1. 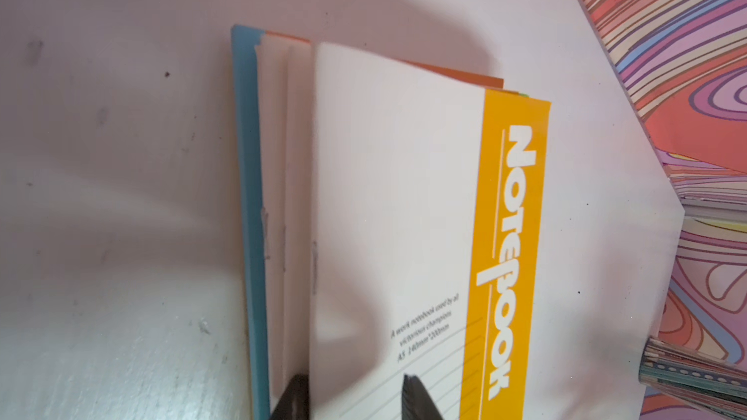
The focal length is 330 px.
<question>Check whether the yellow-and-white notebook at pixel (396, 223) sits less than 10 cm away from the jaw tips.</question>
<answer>yes</answer>
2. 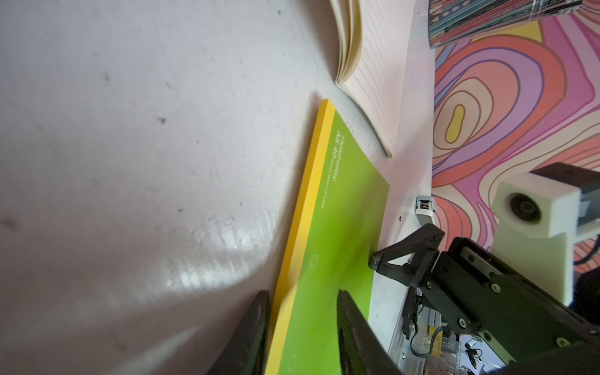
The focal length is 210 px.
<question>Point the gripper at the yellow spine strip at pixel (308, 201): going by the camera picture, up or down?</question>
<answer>To point straight at the yellow spine strip at pixel (308, 201), the robot's hand shifts in its camera picture up.</answer>
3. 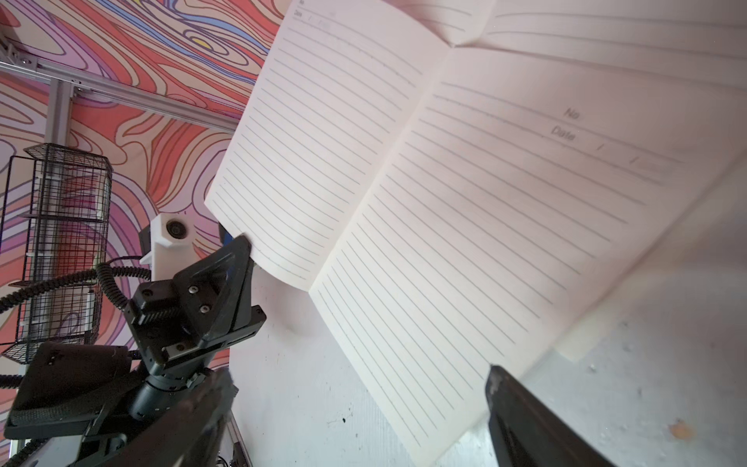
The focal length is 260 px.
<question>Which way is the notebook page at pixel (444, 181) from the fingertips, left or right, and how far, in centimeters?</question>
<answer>Relative to the jaws, the side-to-side position of the notebook page at pixel (444, 181) is 5.5 cm right.</answer>
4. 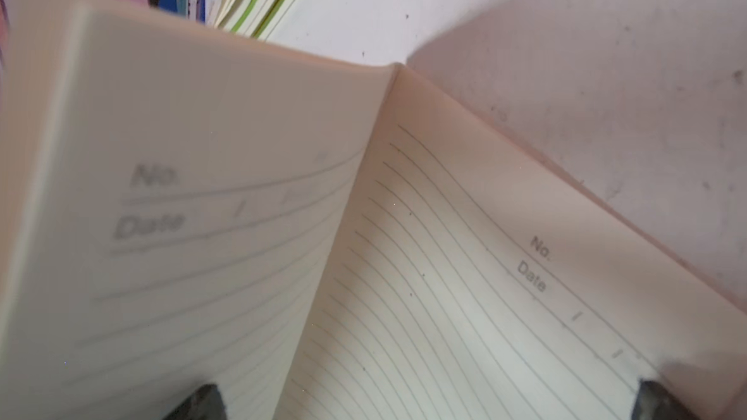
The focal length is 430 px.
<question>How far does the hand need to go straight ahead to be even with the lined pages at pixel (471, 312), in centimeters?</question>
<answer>Projected onto the approach axis, the distance from the fingertips to the lined pages at pixel (471, 312) comes to 4.5 cm.</answer>
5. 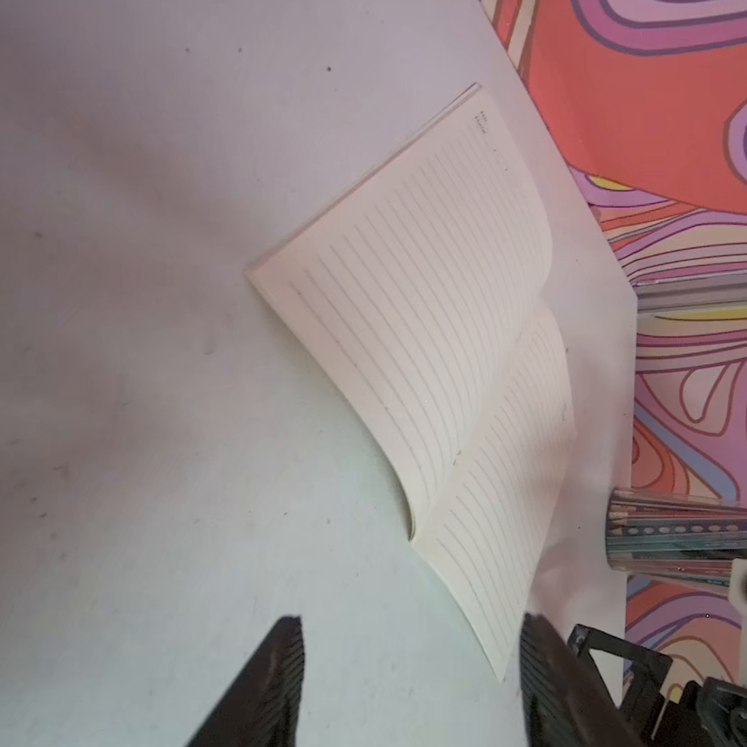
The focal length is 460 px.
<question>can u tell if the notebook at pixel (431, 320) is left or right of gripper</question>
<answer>To bring the tool in line with the notebook at pixel (431, 320), nudge it right.</answer>
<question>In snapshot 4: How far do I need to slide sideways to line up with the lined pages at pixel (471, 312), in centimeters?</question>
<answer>Centering the tool tip on the lined pages at pixel (471, 312) calls for a sideways translation of 1.1 cm right.</answer>
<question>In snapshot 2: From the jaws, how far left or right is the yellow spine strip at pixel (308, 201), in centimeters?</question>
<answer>The lateral move that lines the hand up with the yellow spine strip at pixel (308, 201) is 0.4 cm right.</answer>
